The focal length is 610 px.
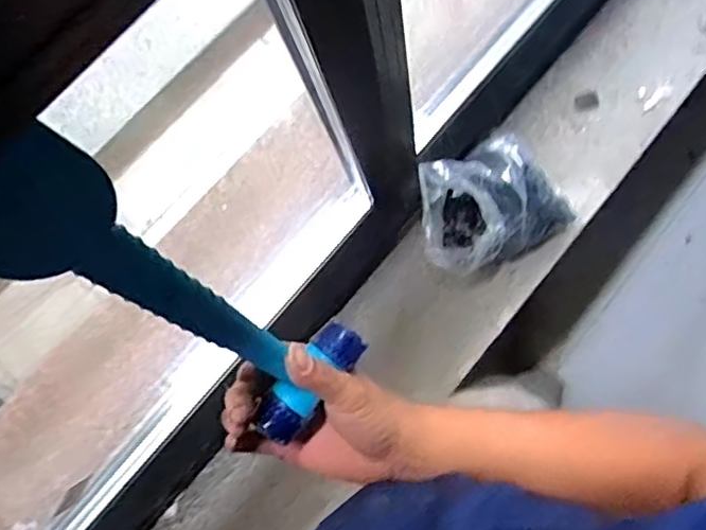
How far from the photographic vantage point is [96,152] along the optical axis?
1617 mm

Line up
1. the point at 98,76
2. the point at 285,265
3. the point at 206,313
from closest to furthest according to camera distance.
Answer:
the point at 206,313 < the point at 285,265 < the point at 98,76

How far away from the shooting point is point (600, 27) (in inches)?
34.39

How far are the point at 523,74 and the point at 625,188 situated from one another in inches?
30.81

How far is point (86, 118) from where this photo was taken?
1.57 metres

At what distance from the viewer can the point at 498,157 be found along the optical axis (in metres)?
0.79

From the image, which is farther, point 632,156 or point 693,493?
point 632,156

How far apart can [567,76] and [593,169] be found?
5.76 inches

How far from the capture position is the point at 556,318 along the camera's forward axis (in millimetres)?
1698

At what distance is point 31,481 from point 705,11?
3.737ft

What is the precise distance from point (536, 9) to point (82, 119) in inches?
44.98

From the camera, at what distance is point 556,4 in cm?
84.5

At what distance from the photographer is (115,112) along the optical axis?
1.60 metres

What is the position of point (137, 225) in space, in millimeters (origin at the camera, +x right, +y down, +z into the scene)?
(-542, -107, 1682)

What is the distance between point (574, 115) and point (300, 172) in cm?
40.7

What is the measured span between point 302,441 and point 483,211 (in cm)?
41.5

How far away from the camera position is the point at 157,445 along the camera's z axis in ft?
2.52

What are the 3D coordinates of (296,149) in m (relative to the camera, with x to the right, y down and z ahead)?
(-0.077, -0.167, 0.899)

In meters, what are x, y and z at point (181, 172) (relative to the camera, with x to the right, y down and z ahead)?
(-0.435, -0.246, 1.682)

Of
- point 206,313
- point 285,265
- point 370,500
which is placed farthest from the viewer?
point 285,265

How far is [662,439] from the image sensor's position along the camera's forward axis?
0.42 metres

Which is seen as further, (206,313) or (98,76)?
(98,76)

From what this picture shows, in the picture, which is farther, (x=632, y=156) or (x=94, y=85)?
(x=94, y=85)
